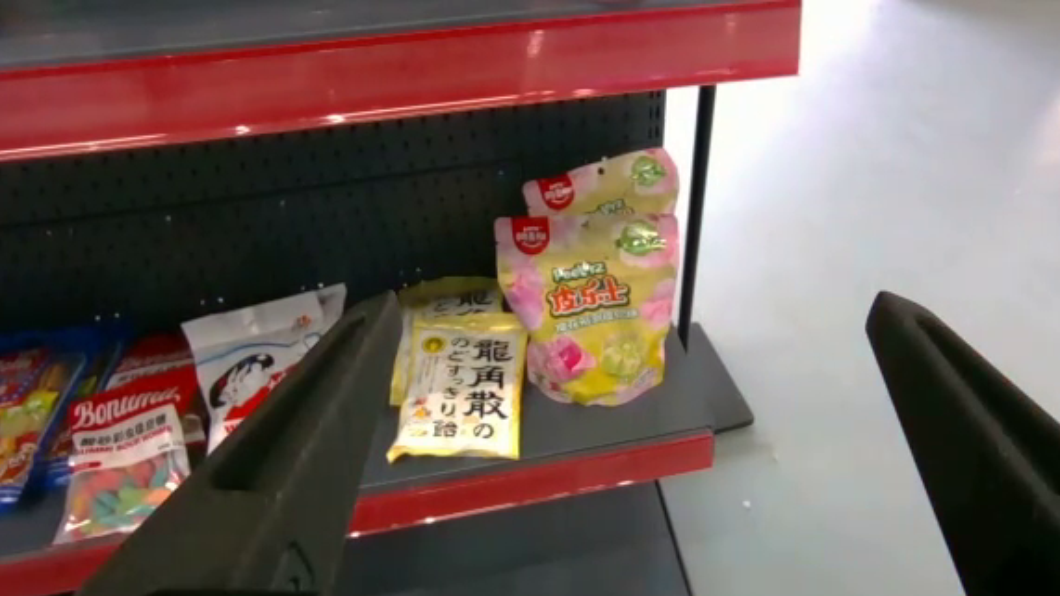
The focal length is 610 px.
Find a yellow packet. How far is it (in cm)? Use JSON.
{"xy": [461, 409], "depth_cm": 63.1}
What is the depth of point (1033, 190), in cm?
173.8
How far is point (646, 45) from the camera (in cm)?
32.6
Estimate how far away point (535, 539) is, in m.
0.977
